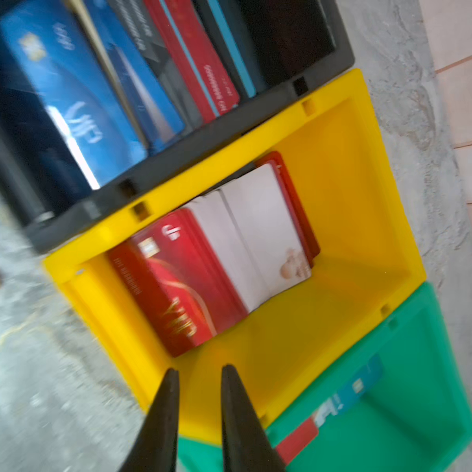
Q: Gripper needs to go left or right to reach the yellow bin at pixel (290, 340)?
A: right
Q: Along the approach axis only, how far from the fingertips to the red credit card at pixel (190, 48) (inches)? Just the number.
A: 5.2
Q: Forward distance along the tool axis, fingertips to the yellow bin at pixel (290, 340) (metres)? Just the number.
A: 0.050
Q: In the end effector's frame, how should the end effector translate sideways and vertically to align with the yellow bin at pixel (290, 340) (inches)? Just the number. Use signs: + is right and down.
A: 2.2, 1.4
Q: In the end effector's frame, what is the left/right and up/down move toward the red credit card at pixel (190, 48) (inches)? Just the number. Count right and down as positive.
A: -0.1, -4.3
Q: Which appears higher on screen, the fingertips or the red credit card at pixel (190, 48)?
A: the red credit card at pixel (190, 48)
